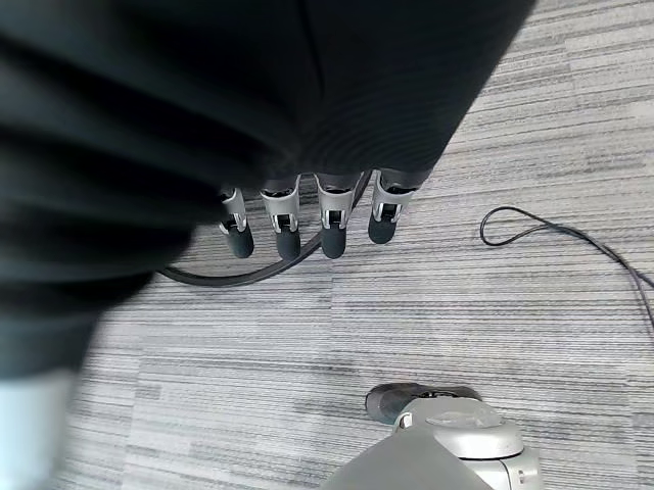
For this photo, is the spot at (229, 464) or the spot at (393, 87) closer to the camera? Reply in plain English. Between the spot at (229, 464) and the spot at (393, 87), the one closer to the camera is the spot at (393, 87).
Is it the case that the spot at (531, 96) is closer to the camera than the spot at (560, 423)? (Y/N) N
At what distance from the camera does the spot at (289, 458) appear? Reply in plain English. The spot at (289, 458) lies at roughly 0.585 m from the camera.
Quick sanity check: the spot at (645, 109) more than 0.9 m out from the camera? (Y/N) N
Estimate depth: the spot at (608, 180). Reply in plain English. Looking through the camera, the spot at (608, 180) is about 0.517 m away.
